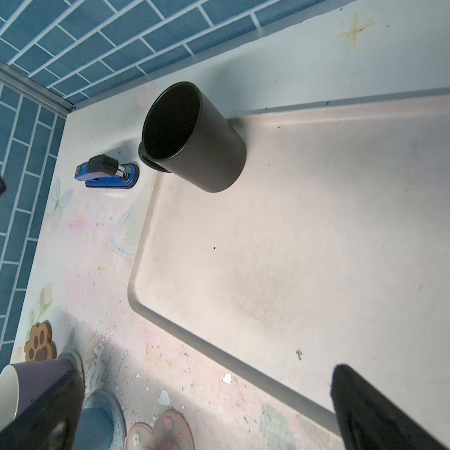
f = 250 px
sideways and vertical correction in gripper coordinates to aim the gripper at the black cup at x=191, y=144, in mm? 9 to the left; 51 up
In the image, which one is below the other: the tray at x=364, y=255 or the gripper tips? the gripper tips
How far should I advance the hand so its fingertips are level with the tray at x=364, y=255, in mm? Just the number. 131
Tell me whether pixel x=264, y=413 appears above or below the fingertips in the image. below
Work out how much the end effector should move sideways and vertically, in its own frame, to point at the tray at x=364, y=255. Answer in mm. 144 to the right; 29 down
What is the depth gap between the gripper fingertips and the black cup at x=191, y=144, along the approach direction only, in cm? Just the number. 19.3
